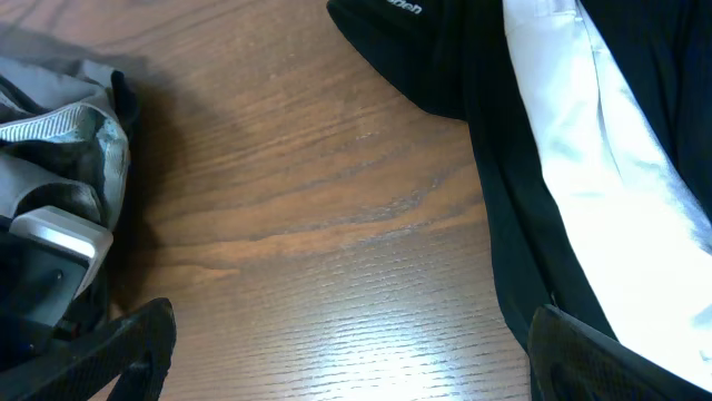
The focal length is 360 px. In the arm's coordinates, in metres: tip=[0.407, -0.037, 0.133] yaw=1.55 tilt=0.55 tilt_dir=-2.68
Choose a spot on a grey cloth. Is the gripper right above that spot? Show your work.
Grey cloth: pixel (62, 135)
Going straight down, the gripper lands at: (414, 264)
Gap right in the picture ≈ -0.218 m
Gap up in the picture ≈ 0.081 m
Picture right, in the arm's axes = (cos(yaw), sin(yaw)) = (cos(1.55), sin(1.55)) = (0.021, 1.000)
Picture up, in the arm's axes = (-sin(yaw), cos(yaw)) = (-1.000, 0.021)
Move = gap right · picture right + gap up · picture up = -0.218 · (0.021, 1.000) + 0.081 · (-1.000, 0.021) = (-0.086, -0.216) m
Goal = tip + move = (0.407, -0.037) + (-0.086, -0.216) = (0.321, -0.253) m
Length of the move = √((-0.086)² + (-0.216)²) = 0.232 m
Lined up (within 0.02 m)? 0.232 ≥ 0.02, so no
